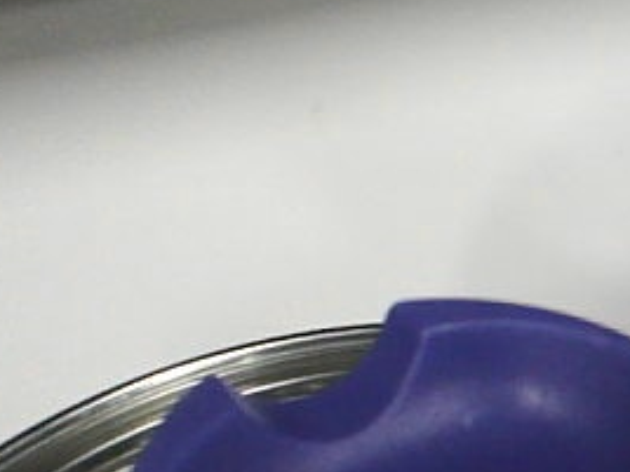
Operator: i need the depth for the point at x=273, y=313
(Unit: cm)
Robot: about 38.5 centimetres
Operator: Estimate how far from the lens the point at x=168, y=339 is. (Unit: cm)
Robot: about 38.0 centimetres
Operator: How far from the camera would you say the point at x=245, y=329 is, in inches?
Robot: about 15.1 inches
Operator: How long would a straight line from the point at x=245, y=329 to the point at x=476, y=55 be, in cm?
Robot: about 11.7 centimetres
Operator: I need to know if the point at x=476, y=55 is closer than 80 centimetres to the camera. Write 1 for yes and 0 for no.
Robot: 1
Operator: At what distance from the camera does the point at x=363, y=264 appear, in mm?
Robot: about 385 millimetres
